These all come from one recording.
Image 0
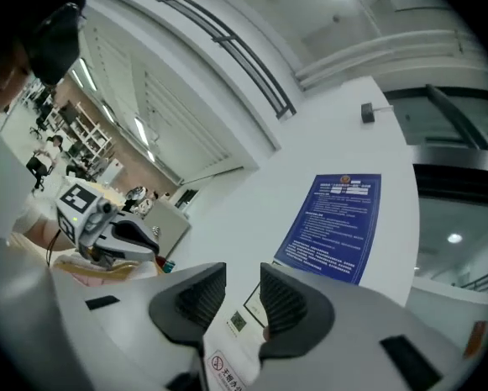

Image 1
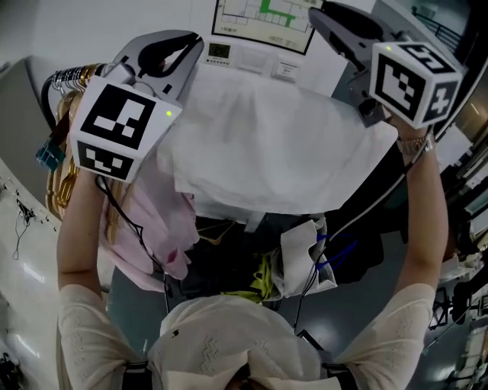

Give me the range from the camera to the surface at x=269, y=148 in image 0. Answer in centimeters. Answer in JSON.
{"result_cm": 122.5}
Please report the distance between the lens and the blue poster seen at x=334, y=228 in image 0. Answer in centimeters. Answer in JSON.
{"result_cm": 37.4}
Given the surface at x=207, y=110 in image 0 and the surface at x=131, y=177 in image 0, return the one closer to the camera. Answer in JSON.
{"result": "surface at x=207, y=110 in image 0"}
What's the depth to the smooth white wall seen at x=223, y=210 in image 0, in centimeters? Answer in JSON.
{"result_cm": 105.9}
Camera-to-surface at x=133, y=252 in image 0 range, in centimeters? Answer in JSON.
{"result_cm": 15.1}
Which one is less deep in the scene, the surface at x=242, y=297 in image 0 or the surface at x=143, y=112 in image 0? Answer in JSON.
{"result": "surface at x=242, y=297 in image 0"}
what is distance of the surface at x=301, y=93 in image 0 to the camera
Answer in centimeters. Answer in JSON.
{"result_cm": 211.6}
